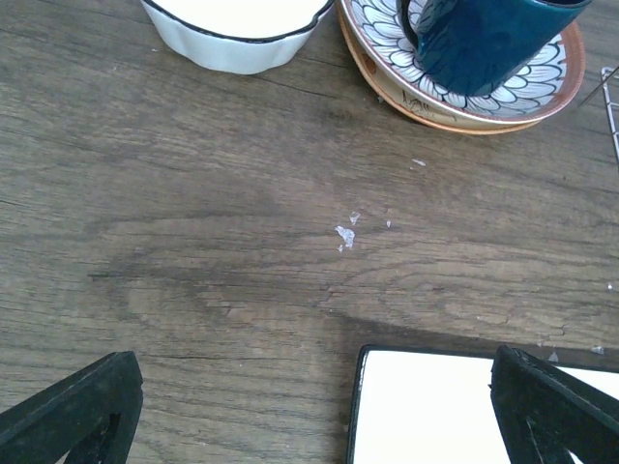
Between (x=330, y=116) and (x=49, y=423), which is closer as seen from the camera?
(x=49, y=423)

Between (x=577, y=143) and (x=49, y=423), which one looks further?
(x=577, y=143)

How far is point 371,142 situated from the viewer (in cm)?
28.1

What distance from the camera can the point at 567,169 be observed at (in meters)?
0.318

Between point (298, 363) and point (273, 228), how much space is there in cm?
8.3

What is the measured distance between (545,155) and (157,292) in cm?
31.9

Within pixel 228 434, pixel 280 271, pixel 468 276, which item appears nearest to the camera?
pixel 228 434

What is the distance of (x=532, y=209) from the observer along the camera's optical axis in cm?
29.4

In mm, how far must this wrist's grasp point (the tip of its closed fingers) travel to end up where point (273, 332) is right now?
128

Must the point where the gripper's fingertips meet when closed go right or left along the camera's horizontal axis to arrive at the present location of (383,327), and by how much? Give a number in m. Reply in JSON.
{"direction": "right", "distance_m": 0.043}

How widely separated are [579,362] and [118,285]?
30.1 cm

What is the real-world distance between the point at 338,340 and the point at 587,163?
275 mm

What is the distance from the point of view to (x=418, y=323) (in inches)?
9.46

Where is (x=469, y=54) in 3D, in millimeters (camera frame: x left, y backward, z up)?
(-106, -254, 122)

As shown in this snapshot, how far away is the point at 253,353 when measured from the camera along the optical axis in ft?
0.697

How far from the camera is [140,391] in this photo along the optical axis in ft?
0.315

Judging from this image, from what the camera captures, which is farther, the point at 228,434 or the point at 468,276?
the point at 468,276

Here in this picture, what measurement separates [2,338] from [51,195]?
0.264 feet

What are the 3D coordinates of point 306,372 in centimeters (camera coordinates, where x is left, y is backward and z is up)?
(0.4, -21.5, -7.8)

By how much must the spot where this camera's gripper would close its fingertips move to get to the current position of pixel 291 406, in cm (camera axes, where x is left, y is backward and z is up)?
(1.3, -11.2, -5.9)

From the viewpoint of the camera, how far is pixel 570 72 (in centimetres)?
29.6

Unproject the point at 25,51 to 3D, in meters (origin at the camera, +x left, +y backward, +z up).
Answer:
(0.187, -0.244, 0.119)

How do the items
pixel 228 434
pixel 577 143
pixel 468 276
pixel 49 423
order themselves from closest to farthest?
pixel 49 423
pixel 228 434
pixel 468 276
pixel 577 143

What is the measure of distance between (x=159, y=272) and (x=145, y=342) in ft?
0.129

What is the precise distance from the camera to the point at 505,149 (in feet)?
1.015

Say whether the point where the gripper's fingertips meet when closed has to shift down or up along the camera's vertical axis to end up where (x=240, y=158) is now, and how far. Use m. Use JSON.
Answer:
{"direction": "up", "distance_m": 0.086}

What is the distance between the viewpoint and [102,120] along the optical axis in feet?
0.787
